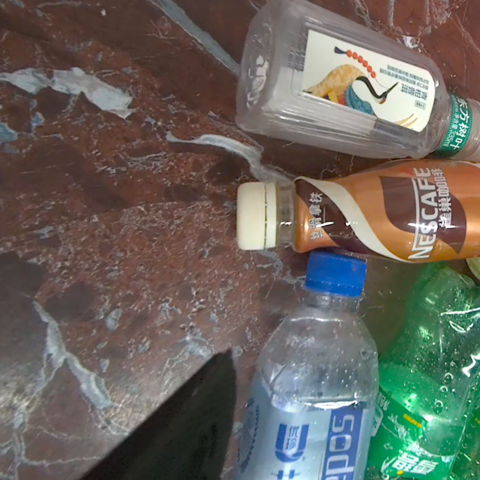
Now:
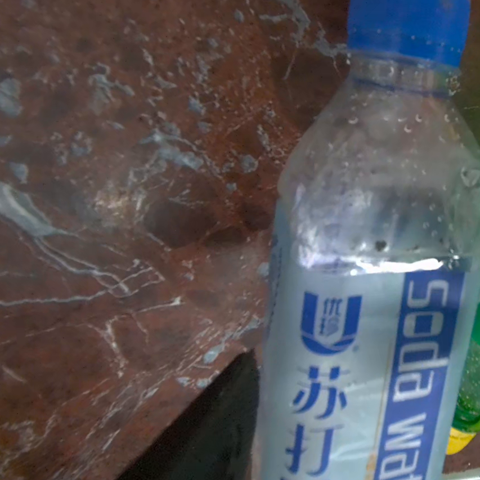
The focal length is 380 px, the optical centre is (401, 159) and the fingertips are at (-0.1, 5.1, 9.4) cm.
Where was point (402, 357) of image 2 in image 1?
[328, 464]
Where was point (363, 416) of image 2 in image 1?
out of view
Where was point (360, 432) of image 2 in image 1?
out of view
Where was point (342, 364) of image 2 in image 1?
[296, 468]
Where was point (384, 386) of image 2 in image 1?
out of view
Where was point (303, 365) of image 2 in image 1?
[274, 470]
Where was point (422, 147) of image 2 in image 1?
[341, 339]
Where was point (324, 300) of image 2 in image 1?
[289, 427]
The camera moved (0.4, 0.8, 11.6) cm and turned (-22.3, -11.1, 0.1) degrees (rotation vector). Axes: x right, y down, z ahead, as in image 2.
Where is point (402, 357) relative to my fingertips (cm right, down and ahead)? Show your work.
In image 1: (328, 464)
Lens distortion: small, but non-square pixels can throw off triangulation
Estimated depth ~ 9.3 cm
Right of the camera ~ 0.0 cm
Down from the camera ~ 4.5 cm
Offset = (right, down, depth) - fingertips = (0.0, 4.5, 9.3) - (-0.1, 5.1, 9.4) = (0.1, -0.6, -0.1) cm
Is that point where the fingertips would close? yes
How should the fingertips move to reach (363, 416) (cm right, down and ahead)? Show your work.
In image 1: out of view, so can't triangulate
Estimated depth ~ 9.2 cm
Right of the camera ~ -0.9 cm
Down from the camera ~ 5.8 cm
Offset = (right, down, depth) - fingertips = (-0.9, 5.8, 9.2) - (-0.1, 5.1, 9.4) = (-0.8, 0.7, -0.2) cm
Is that point where the fingertips would close? yes
